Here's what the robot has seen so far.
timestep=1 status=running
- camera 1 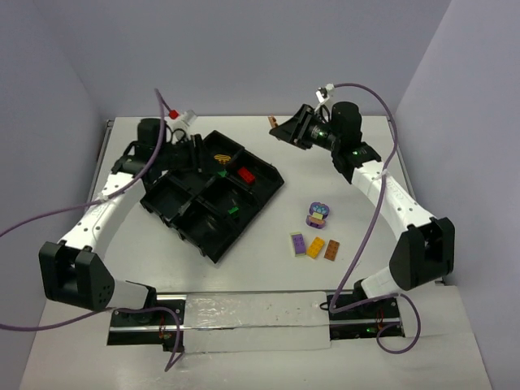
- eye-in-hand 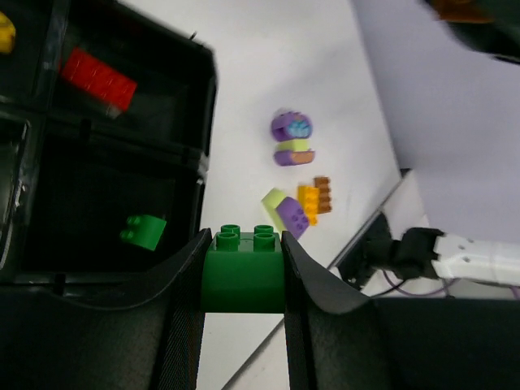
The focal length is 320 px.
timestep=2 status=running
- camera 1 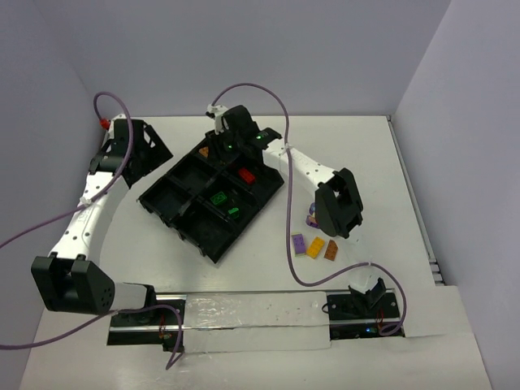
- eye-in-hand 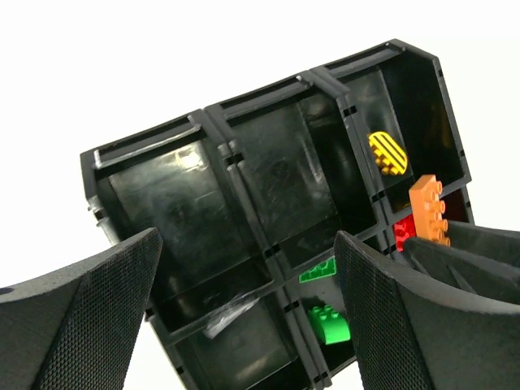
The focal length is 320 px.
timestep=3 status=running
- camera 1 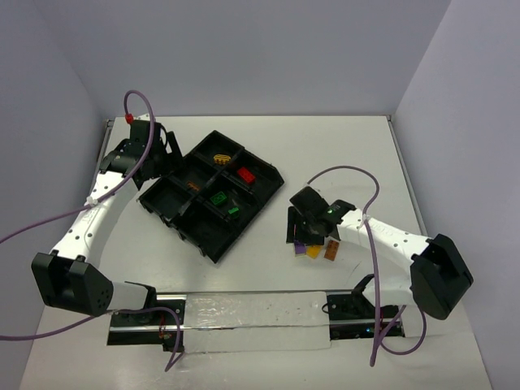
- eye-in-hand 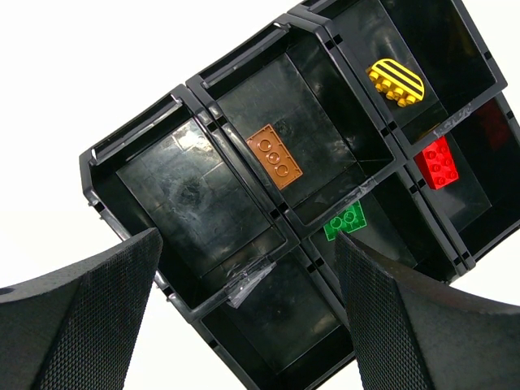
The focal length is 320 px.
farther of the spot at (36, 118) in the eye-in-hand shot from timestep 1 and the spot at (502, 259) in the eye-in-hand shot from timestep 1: The spot at (502, 259) in the eye-in-hand shot from timestep 1
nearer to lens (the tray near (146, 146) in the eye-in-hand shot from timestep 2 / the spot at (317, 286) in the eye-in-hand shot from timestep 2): The tray near (146, 146) in the eye-in-hand shot from timestep 2
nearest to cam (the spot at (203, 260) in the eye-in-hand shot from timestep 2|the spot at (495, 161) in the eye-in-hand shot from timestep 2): The spot at (203, 260) in the eye-in-hand shot from timestep 2
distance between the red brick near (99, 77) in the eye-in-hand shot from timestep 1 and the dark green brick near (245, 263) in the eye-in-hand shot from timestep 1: 11 inches
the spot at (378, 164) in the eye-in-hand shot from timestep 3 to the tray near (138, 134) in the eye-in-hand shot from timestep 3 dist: 9 inches
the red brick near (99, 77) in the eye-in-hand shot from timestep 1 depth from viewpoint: 12 inches
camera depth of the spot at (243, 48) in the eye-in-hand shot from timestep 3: 12 inches
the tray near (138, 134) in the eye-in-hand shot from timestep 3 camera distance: 11 inches
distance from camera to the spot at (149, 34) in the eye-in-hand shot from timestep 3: 13 inches
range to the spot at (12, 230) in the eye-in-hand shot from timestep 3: 13 inches
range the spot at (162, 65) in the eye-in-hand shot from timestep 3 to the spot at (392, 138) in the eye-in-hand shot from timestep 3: 9 inches
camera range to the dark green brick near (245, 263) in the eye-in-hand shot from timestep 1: 5 inches
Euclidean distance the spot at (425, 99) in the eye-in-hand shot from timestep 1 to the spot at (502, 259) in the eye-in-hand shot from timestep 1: 15 inches
